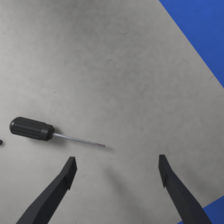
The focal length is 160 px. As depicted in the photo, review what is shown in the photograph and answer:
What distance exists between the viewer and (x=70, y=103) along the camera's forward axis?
0.619ft

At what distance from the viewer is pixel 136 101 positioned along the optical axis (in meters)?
0.18

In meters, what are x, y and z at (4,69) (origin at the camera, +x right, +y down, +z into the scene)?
(-0.109, -0.044, 0.179)

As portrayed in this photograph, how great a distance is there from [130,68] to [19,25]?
0.11 meters

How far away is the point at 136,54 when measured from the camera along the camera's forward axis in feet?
0.54

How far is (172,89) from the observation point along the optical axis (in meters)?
0.18

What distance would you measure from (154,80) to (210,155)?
128 millimetres

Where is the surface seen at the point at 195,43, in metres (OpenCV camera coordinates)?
(0.084, -0.069, 0.157)

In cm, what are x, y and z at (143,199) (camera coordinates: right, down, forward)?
(4.6, 13.0, 24.1)

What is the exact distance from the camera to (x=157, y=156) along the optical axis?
8.28 inches

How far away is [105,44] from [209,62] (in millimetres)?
110

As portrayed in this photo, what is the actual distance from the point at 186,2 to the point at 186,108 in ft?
0.34

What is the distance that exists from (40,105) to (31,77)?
0.03m

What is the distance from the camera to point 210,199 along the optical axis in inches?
9.28

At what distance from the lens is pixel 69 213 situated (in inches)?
10.16

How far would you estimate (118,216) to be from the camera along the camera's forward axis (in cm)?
25.7

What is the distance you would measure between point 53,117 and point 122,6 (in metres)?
0.14

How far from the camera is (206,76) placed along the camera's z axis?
0.549ft
